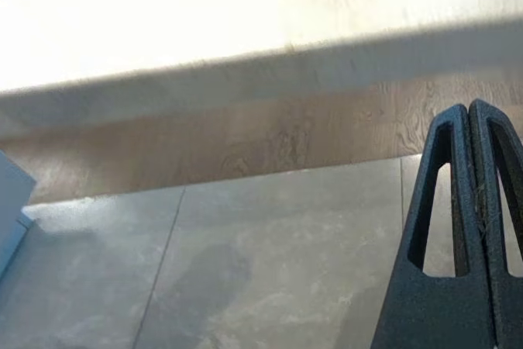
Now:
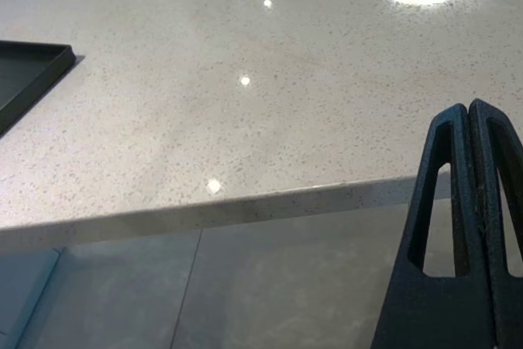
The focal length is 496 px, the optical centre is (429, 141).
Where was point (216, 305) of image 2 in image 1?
[192, 281]
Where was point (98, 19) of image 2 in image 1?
out of view
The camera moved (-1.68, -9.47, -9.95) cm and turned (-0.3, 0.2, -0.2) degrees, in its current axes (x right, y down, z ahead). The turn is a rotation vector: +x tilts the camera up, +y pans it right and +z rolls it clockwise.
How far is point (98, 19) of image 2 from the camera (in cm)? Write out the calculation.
In image 1: out of view, so can't triangulate
Depth by eye: about 60.3 cm
